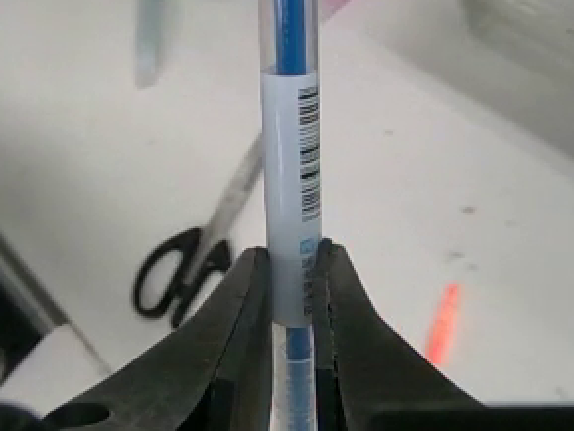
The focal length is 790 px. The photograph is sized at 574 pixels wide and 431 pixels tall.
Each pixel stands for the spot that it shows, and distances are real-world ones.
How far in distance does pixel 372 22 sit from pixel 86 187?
221mm

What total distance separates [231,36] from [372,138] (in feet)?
0.45

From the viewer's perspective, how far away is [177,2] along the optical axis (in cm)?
56.7

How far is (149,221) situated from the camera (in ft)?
1.67

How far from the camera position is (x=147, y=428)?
70 millimetres

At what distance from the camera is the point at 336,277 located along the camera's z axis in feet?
0.41

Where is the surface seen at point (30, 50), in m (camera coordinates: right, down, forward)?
(-0.197, -0.127, 0.606)

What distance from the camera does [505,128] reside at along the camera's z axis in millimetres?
438

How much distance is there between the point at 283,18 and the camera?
0.397 ft

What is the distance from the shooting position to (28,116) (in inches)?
22.88

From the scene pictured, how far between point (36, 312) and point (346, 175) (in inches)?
8.59

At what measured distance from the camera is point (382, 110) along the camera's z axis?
47.2cm

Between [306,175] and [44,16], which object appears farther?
[44,16]

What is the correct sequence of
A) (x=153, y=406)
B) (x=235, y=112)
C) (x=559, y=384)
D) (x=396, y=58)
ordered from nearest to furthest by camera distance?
(x=153, y=406) → (x=559, y=384) → (x=396, y=58) → (x=235, y=112)

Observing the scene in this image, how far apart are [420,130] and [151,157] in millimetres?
181

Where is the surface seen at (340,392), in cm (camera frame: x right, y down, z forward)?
(0.6, 1.8, 8.1)

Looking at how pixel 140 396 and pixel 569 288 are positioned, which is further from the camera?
pixel 569 288

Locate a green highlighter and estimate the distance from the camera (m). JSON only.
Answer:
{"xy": [151, 6], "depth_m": 0.559}
